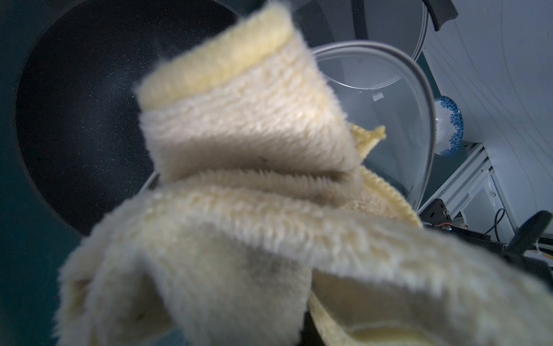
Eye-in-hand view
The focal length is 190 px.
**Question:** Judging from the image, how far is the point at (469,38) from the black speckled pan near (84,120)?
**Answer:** 0.701 metres.

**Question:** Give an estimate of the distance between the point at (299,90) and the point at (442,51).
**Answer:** 0.612 metres.

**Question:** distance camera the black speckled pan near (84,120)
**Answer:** 0.239 metres.

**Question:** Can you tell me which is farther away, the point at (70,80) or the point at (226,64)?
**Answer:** The point at (70,80).

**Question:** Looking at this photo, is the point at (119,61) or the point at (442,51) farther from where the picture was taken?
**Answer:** The point at (442,51).

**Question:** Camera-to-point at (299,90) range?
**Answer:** 0.051 metres.

